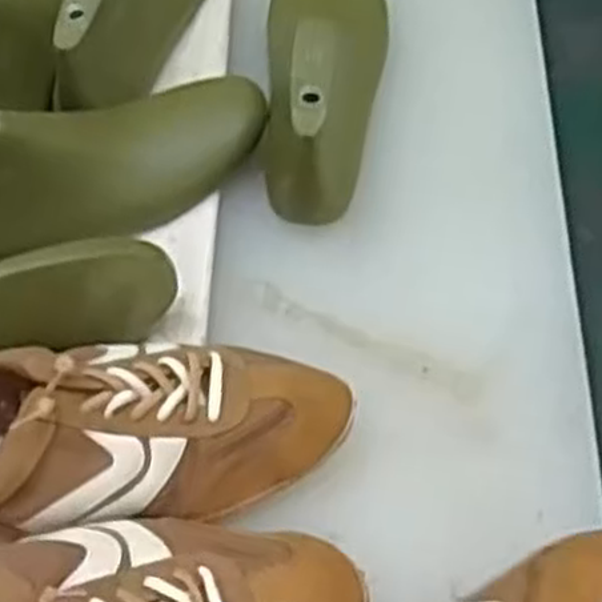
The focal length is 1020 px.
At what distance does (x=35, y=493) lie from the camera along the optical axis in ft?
1.733

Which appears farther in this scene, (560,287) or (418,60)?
(418,60)

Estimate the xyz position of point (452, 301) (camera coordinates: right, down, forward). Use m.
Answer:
(0.095, 0.001, 0.655)

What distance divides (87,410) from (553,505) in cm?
26.0

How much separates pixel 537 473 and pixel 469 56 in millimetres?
338

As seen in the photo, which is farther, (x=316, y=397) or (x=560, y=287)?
(x=560, y=287)

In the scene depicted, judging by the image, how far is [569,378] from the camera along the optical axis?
2.016 ft

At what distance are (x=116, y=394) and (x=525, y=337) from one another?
0.835 feet

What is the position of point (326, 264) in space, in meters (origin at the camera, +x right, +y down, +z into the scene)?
(0.016, -0.024, 0.671)

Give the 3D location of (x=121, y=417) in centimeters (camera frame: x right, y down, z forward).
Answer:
(-9.7, 6.3, 54.1)

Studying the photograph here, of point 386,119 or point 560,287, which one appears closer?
point 560,287

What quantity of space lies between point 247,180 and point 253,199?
0.015 m

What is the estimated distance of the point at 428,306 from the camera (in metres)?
0.655

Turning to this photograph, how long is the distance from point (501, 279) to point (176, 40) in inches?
12.16

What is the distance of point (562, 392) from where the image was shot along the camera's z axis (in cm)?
61.0

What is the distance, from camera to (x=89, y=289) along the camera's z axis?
57.8cm

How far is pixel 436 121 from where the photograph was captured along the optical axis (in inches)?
29.16

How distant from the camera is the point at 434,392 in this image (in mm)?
615

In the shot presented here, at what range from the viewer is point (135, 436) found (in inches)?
21.29

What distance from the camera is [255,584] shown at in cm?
50.6

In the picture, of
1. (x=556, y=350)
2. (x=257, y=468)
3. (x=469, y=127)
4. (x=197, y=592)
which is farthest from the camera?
(x=469, y=127)

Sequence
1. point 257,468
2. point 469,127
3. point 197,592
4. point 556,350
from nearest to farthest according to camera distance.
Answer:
point 197,592 < point 257,468 < point 556,350 < point 469,127

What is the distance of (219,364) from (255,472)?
0.203ft
